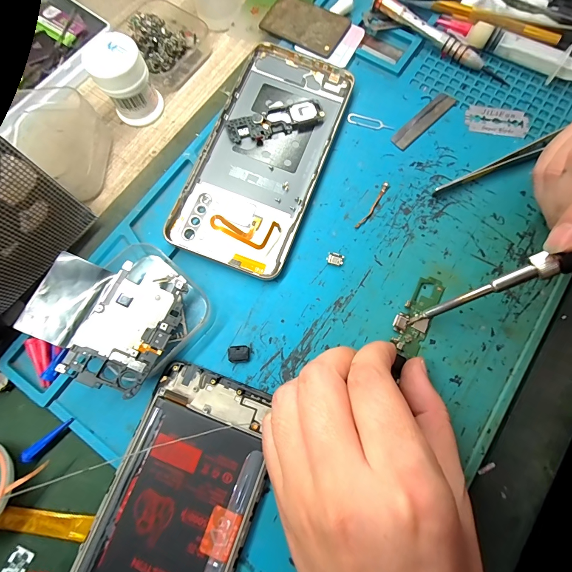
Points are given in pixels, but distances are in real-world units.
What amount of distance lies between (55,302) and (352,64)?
0.834ft

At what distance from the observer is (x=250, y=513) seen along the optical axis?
0.153 meters

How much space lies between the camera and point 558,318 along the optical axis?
0.594 feet

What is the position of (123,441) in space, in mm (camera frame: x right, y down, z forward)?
(-89, 85, 168)

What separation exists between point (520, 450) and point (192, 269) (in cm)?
20.9

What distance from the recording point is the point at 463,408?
0.554 ft

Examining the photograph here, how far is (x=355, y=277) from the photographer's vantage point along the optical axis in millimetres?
189

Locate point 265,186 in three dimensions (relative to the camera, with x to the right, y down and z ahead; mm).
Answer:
(-13, -66, 202)

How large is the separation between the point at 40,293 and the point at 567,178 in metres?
0.266

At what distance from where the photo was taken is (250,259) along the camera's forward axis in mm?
191

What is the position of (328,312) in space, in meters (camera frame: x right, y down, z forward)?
(0.026, 0.016, 0.185)

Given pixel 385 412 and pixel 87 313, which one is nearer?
pixel 385 412

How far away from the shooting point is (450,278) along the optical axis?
18.7 cm

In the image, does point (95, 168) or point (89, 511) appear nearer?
point (89, 511)

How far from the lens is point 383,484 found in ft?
0.347

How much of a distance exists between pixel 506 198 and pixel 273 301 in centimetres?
16.5

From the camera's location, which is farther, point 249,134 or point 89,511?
point 249,134

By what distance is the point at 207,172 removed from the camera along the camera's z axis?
0.202 m

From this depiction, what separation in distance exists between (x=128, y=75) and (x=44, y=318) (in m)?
0.156

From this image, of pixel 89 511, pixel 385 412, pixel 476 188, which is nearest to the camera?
pixel 385 412

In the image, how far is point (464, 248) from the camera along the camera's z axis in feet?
0.631

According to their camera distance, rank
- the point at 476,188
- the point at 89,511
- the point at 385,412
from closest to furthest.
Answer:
the point at 385,412
the point at 89,511
the point at 476,188

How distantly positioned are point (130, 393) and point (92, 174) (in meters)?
0.157
